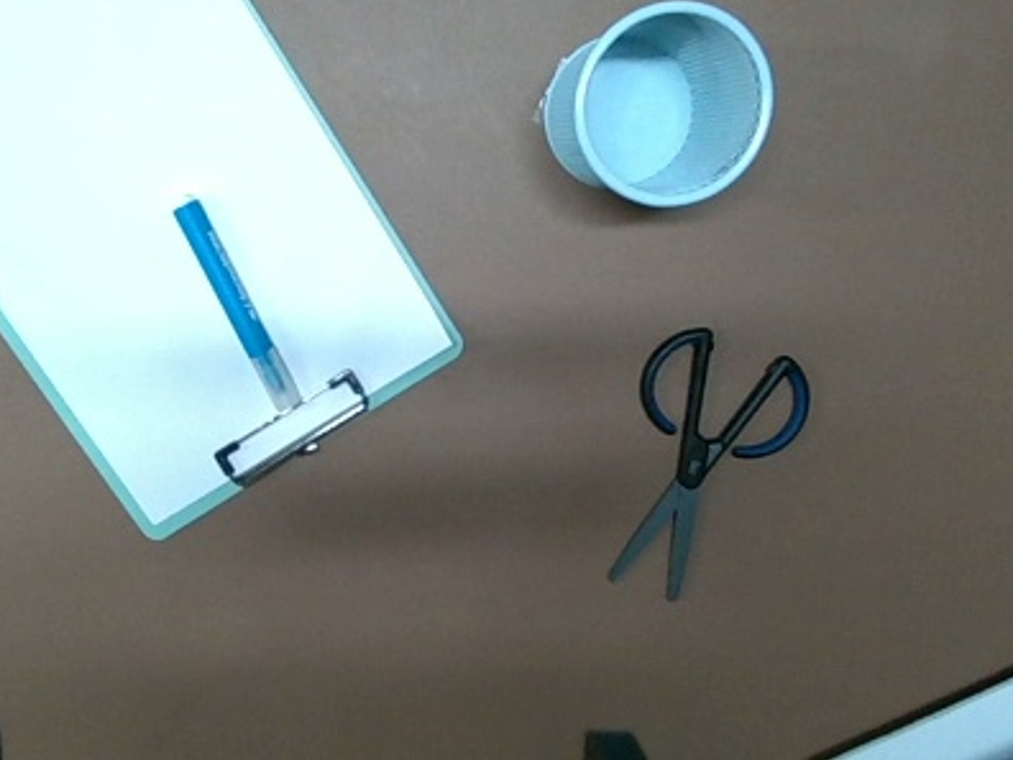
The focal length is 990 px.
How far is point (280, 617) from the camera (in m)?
0.605
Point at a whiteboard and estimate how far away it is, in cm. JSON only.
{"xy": [108, 83], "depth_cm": 54.0}
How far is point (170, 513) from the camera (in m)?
0.591
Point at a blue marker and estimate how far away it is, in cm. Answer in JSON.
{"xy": [193, 218], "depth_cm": 54.2}
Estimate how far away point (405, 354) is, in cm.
56.8
